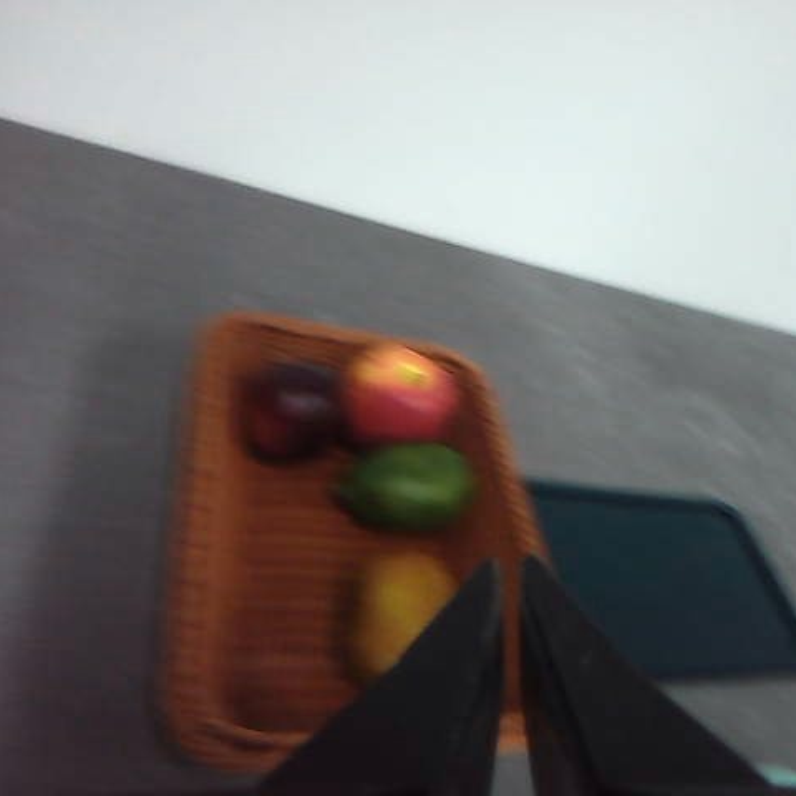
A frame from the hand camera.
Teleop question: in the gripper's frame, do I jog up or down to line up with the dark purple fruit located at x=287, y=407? Down.
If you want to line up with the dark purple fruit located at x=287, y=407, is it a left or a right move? Left.
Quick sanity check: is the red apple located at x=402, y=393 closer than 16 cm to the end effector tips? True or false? False.
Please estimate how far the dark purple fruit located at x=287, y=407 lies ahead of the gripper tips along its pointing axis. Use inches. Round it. 12 in.
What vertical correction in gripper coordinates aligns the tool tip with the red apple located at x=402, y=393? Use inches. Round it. 4 in down.
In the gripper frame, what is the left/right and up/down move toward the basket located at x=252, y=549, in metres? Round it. 0.15 m left and 0.16 m down.
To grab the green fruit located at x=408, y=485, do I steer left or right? Left.
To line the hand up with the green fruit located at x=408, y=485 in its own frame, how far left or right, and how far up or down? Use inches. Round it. 2 in left and 5 in down.
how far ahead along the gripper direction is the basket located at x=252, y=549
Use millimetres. 259 mm.
